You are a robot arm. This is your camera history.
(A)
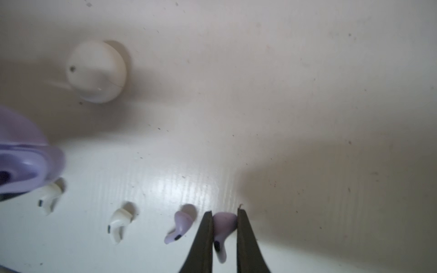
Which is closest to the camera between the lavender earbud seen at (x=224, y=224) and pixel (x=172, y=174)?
The lavender earbud seen at (x=224, y=224).
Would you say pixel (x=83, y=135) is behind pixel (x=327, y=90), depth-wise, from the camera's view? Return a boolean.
True
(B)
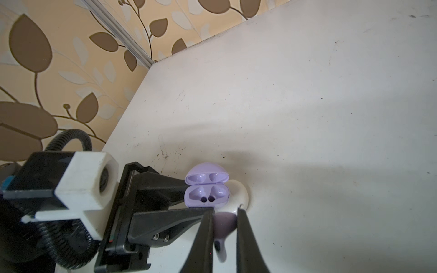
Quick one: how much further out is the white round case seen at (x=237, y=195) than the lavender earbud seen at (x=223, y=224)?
4.8 inches.
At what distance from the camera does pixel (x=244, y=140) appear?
10.8 inches.
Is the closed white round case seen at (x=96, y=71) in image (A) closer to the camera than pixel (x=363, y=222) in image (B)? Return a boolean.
True
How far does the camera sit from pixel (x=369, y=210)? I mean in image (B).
6.2 inches.
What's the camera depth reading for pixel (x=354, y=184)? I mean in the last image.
6.9 inches.
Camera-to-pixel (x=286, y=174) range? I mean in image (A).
4.9 inches.
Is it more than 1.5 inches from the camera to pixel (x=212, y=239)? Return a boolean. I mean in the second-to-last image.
True
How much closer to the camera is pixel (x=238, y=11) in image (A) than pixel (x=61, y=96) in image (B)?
14.6 inches.
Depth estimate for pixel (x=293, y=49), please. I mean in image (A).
5.0 inches.
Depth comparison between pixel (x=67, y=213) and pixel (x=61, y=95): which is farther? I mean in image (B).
Pixel (x=61, y=95).
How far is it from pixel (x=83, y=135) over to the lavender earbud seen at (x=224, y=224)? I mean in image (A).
6.0 inches.
